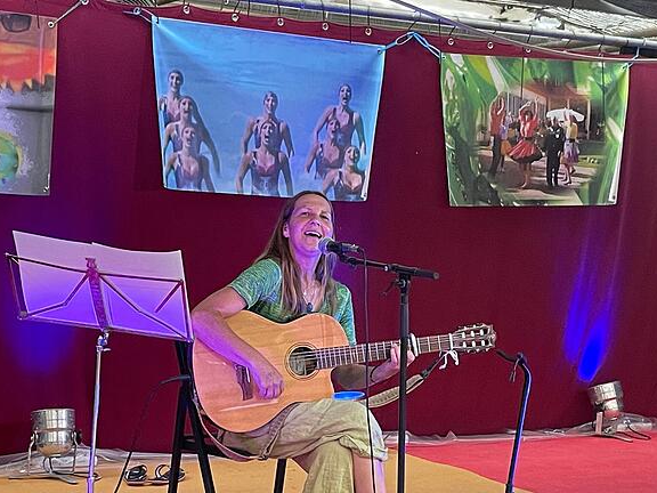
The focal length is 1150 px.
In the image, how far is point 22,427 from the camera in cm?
545

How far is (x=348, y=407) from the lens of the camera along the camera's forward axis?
12.5 ft

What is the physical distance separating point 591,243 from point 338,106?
186cm

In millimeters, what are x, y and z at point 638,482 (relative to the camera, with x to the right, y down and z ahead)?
(1453, 1105, 5369)

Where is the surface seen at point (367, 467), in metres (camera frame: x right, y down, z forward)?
(0.13, 0.71, 3.73)

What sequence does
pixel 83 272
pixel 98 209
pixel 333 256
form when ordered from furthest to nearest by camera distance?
pixel 98 209 → pixel 333 256 → pixel 83 272

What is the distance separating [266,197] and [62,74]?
1.18 m

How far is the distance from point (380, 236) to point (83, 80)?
1772 mm

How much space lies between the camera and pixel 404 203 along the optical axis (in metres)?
6.27

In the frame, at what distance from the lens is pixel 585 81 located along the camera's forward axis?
6.54 metres

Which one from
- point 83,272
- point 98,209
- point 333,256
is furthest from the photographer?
point 98,209

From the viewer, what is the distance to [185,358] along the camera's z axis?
383 cm

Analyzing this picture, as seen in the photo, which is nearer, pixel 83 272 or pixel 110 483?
pixel 83 272

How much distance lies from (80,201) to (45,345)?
0.70 meters

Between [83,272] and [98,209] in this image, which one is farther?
[98,209]

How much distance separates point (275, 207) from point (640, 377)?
2.61 metres

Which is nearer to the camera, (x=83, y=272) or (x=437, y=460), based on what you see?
(x=83, y=272)

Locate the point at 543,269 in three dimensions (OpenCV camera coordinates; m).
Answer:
(1.25, 0.14, 6.66)

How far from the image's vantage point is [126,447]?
18.6 ft

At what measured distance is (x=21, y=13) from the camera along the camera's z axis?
528cm

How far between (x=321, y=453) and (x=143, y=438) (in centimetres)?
220

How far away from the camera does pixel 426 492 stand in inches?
197

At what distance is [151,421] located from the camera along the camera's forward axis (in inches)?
226
